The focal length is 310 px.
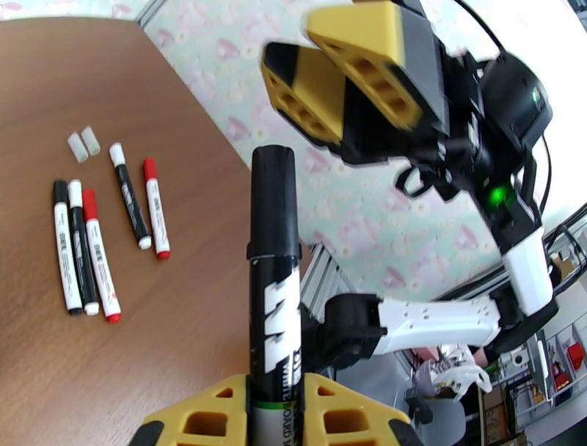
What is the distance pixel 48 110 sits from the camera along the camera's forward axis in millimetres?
285

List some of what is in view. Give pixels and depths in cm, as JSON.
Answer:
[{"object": "black marker", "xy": [274, 308], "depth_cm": 7.9}, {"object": "black cap", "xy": [273, 198], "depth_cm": 8.5}]

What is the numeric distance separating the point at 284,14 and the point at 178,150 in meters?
0.378

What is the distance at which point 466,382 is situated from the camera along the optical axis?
66.4cm

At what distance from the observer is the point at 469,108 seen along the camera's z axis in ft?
0.395

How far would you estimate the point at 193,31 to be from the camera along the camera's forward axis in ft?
1.942

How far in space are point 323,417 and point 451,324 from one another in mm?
364

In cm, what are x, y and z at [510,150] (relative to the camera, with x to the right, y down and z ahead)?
(17.4, -6.2, 17.3)

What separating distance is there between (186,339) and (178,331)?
0.50 inches

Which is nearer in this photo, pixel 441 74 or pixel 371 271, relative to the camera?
pixel 441 74

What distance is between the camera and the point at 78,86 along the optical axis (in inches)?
13.38

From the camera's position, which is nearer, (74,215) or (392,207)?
(74,215)

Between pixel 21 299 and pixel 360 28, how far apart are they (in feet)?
1.010

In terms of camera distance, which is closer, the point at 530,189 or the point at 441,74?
the point at 441,74

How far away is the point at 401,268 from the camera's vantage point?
26.34 inches

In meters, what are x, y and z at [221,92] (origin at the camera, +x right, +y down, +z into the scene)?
(-0.130, -0.318, 0.637)

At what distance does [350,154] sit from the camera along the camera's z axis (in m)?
0.169

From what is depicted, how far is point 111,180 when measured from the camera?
1.098ft
